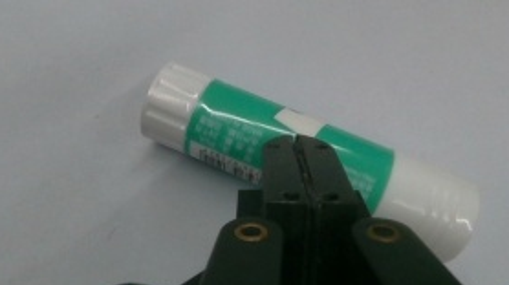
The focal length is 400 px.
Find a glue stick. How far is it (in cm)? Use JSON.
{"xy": [207, 119], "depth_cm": 11.4}
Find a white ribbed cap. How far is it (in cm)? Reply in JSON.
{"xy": [178, 86], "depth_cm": 11.7}
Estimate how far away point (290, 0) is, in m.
0.167
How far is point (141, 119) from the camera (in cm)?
11.8
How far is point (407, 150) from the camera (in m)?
0.142
